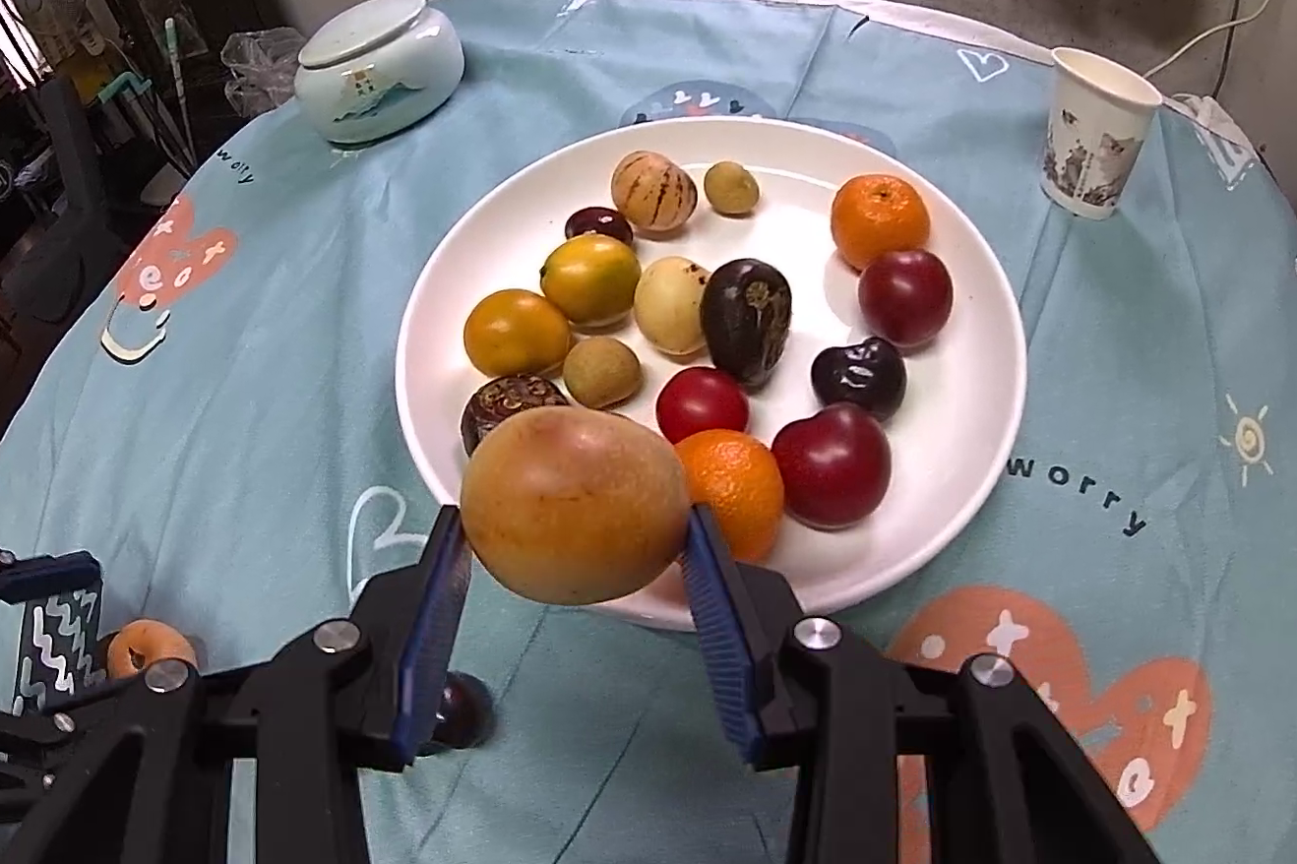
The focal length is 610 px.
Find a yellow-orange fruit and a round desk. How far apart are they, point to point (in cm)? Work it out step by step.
Yellow-orange fruit: pixel (573, 506), depth ≈ 9.9 cm
Round desk: pixel (273, 355), depth ≈ 30.4 cm
Gap in the image plane ≈ 17.1 cm
Depth gap = 30.4 - 9.9 = 20.5 cm
Total distance = sqrt(gap in the image plane^2 + depth gap^2) = sqrt(17.1^2 + 20.5^2) = 26.7 cm
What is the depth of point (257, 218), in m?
0.39
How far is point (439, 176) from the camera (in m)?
0.37
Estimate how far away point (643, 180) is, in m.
0.26
